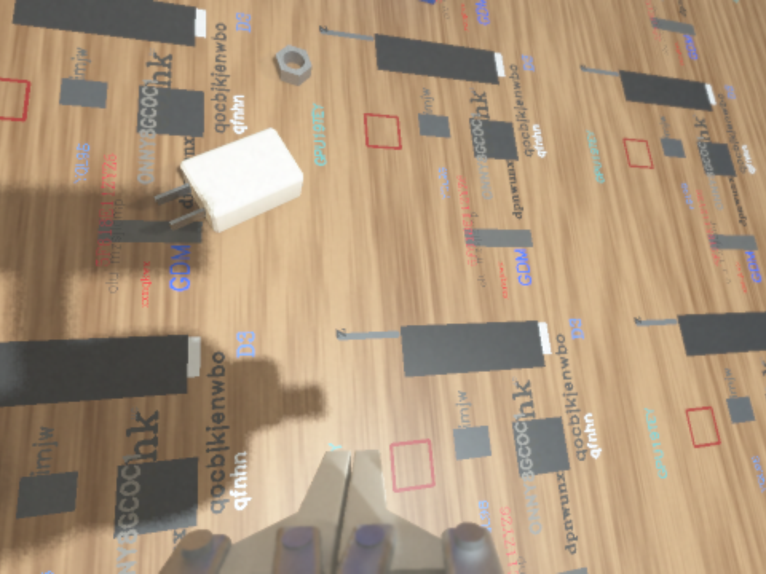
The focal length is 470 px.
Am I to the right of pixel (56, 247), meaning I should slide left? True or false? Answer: True.
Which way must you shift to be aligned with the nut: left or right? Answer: left
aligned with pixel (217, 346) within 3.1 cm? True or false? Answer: False.
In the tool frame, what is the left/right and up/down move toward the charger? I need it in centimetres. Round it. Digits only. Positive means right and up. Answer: -6, 7
